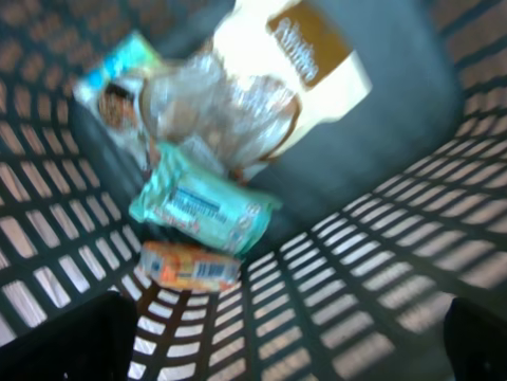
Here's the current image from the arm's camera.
Going by the hand-eye camera, the hand must shift toward the white-brown bag near (285, 74) up.
The horizontal offset in the image from the tool tip to the orange packet near (191, 268) is 8.2cm left.
Considering the teal packet near (202, 206) and the basket near (496, 139), the one nearest the gripper tips turns out to be the teal packet.
Projected onto the approach axis, the distance from the fingertips to the orange packet near (191, 268) comes to 16.7cm.
